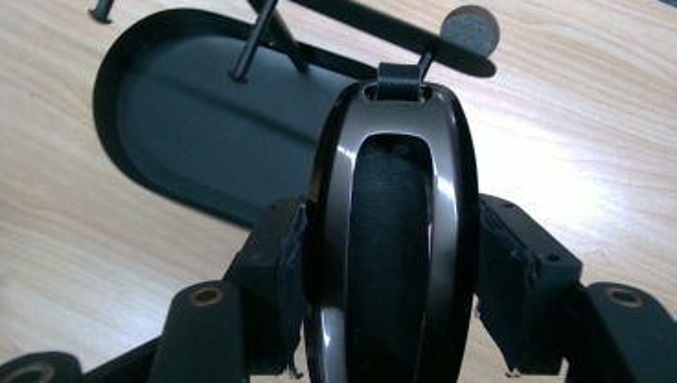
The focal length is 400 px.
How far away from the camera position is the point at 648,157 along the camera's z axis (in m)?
0.321

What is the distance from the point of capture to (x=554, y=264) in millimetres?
70

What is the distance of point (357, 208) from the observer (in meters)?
0.093

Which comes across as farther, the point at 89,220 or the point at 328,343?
the point at 89,220

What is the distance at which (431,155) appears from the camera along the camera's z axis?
0.091m

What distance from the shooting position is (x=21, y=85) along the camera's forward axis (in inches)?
14.43

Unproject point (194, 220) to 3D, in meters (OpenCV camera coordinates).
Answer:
(-0.126, 0.025, 0.352)

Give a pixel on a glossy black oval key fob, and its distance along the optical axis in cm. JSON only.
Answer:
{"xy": [387, 249], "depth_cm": 9.2}

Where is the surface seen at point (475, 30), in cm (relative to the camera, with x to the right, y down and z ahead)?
(11.6, -13.6, 33.7)

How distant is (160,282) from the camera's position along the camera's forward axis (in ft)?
1.159

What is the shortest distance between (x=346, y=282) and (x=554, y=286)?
0.044 metres

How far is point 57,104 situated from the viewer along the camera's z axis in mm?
363

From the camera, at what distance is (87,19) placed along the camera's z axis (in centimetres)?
36.1

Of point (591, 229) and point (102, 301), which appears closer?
point (591, 229)

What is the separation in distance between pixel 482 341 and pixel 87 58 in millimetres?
422

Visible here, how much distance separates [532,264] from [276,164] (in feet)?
0.950

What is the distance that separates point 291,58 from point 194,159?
122 mm

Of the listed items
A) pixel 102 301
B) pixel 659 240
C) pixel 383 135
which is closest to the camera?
pixel 383 135
